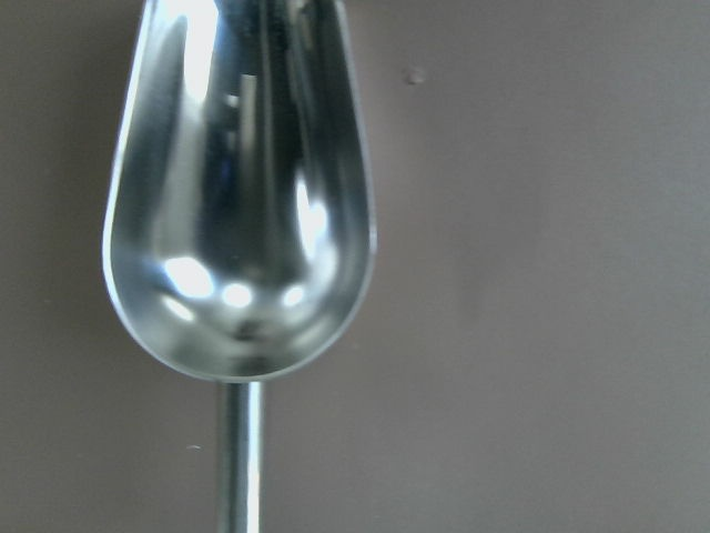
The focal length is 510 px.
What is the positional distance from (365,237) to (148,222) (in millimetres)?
89

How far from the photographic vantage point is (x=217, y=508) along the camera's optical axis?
25.8 centimetres

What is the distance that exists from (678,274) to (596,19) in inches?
4.31

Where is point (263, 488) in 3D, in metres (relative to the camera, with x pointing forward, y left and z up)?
(0.255, 0.046, -0.111)

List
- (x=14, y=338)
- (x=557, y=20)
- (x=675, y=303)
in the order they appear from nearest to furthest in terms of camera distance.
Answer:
(x=557, y=20), (x=675, y=303), (x=14, y=338)

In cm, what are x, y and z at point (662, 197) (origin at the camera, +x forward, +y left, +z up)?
(20.9, -12.5, 2.8)

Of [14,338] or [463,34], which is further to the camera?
[14,338]

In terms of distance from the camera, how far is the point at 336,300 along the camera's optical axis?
0.220 metres

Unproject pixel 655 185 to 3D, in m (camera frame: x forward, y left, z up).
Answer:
(0.208, -0.121, 0.032)

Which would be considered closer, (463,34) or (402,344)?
(463,34)

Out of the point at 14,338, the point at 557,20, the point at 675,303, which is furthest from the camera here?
the point at 14,338

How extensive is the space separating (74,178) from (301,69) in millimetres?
109

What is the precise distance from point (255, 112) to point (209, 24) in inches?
1.44

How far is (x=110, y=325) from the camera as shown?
23.8 cm

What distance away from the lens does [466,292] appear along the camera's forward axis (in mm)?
224

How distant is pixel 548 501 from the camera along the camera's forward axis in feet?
0.813

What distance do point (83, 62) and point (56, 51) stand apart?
0.012 m

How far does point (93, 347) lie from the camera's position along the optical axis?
0.791 ft

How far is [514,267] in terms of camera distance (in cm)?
22.0

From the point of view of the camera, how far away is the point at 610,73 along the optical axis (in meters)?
0.199

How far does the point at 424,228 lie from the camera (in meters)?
0.218

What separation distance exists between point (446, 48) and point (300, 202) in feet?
0.274

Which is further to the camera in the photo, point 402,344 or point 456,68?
point 402,344
